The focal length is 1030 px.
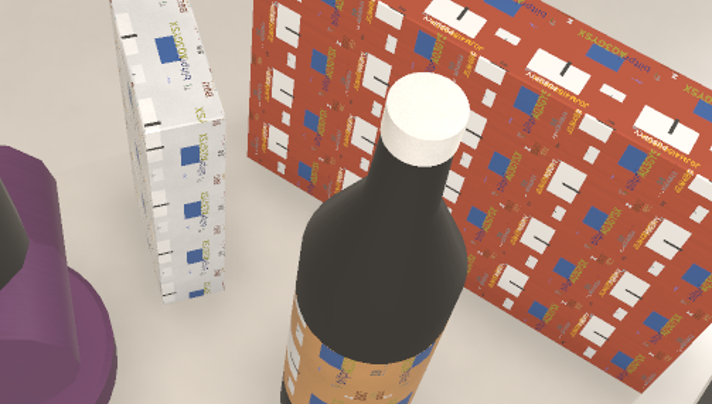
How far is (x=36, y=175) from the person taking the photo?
516 mm

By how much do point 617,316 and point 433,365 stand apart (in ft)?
0.38

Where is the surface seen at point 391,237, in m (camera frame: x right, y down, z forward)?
(0.014, 0.014, 0.416)

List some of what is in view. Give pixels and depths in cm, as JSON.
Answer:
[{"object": "bottle", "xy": [377, 279], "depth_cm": 43.0}, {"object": "box", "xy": [552, 146], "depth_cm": 51.9}]

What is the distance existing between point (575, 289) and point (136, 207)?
0.934ft

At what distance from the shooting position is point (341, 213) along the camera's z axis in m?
0.43

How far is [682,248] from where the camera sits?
522 millimetres

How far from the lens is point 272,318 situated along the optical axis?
64.6 cm

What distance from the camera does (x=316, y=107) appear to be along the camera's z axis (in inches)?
24.04

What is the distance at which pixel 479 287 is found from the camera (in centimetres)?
66.1

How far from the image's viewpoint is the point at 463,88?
0.52 meters

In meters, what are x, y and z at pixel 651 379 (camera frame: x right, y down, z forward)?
(0.178, 0.107, 0.628)

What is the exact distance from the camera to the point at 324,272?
444 millimetres
